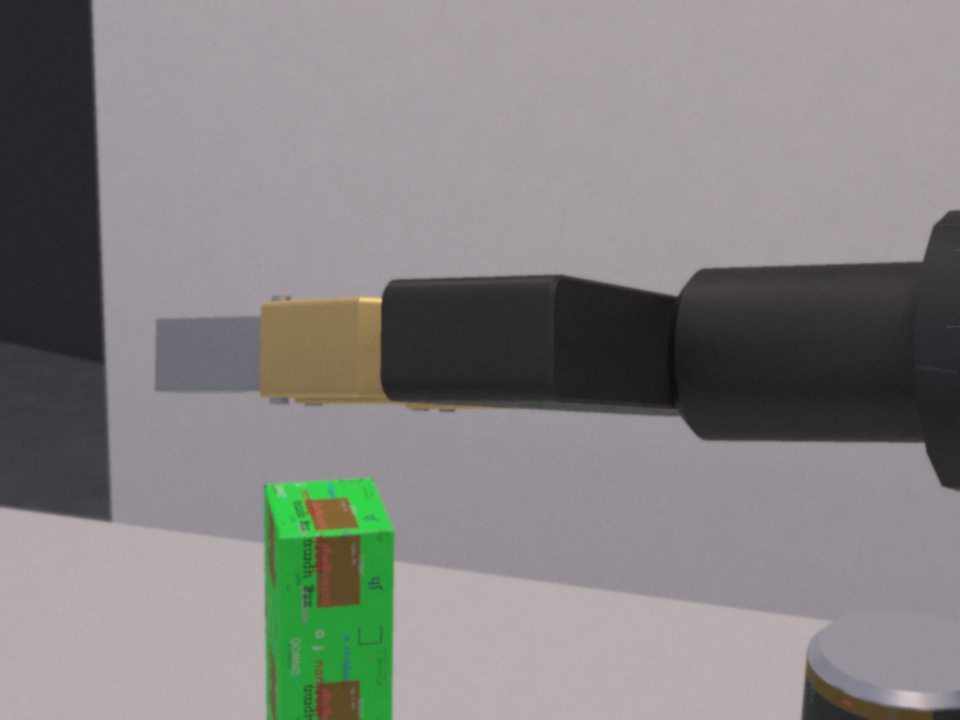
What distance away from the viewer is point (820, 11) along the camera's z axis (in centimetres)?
113.3

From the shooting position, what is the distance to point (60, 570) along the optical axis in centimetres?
109.4

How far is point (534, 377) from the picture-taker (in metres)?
0.431

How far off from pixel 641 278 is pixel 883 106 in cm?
16.7

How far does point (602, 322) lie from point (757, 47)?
72.6cm

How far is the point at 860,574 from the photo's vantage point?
4.042 ft

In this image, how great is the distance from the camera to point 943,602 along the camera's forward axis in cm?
122.4

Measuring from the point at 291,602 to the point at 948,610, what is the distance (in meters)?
0.599

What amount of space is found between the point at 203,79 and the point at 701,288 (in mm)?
797

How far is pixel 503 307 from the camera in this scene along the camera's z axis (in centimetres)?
43.5

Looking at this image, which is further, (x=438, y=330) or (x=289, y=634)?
(x=289, y=634)

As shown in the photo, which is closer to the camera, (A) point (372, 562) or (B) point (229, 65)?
(A) point (372, 562)

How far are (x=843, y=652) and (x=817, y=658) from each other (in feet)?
0.033

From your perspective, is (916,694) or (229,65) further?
(229,65)

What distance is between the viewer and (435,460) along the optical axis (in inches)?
50.35

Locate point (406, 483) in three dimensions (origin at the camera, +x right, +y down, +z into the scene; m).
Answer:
(-0.045, 0.075, 1.289)

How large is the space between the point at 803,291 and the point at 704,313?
2.3 cm

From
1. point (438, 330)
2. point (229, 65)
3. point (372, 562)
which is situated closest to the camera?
point (438, 330)

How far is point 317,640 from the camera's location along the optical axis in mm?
739

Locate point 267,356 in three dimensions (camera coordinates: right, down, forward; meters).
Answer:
(-0.050, -0.001, 0.498)

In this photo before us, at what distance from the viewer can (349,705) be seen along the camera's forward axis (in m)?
0.751

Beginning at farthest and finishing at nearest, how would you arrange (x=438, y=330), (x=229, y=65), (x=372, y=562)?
(x=229, y=65)
(x=372, y=562)
(x=438, y=330)

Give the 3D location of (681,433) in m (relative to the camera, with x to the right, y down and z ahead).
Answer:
(0.117, 0.043, 1.232)
